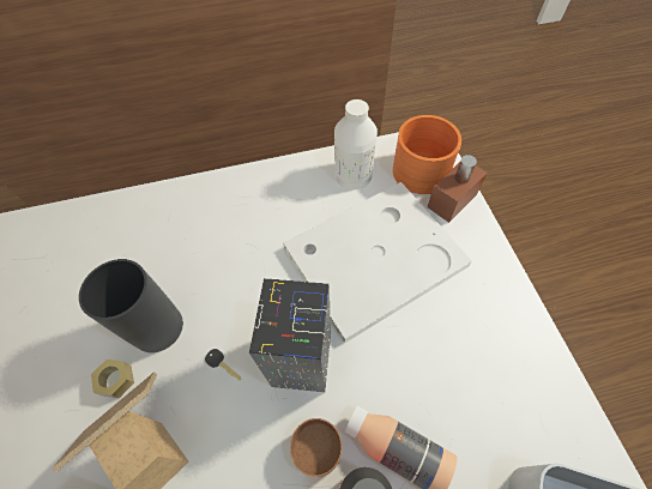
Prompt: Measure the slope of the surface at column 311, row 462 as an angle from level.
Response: 0°.

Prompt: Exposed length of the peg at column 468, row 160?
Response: 37 millimetres.

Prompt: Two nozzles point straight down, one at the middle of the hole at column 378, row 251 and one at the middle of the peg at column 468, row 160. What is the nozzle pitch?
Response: 156 millimetres.

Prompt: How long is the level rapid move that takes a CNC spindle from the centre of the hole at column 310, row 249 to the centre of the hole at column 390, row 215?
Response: 128 millimetres.

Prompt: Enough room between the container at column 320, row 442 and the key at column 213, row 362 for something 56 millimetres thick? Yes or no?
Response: Yes.

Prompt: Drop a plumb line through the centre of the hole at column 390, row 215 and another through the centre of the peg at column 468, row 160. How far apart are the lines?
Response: 107 millimetres.

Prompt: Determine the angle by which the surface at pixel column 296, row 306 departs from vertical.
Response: 90°.

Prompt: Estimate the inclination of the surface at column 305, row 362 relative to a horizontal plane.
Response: 89°.

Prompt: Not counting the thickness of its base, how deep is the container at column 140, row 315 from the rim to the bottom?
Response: 121 millimetres.

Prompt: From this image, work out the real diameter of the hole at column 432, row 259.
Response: 49 millimetres.

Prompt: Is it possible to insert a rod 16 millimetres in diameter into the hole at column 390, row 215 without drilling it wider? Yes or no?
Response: Yes.

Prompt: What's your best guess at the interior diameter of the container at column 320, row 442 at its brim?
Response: 52 millimetres.

